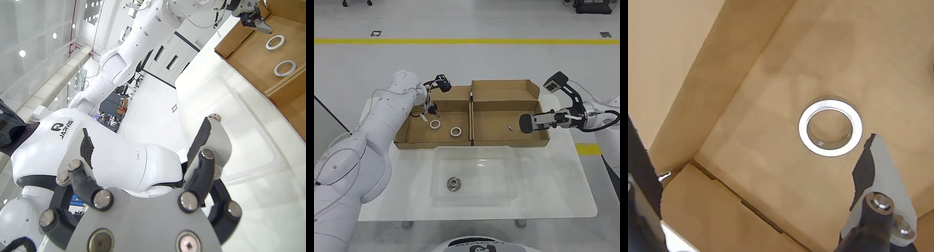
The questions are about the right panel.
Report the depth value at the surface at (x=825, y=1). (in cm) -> It's 17.2 centimetres away.
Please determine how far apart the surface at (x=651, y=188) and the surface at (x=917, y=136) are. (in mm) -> Somewhere around 193 millimetres.
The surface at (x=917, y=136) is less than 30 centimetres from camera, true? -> yep
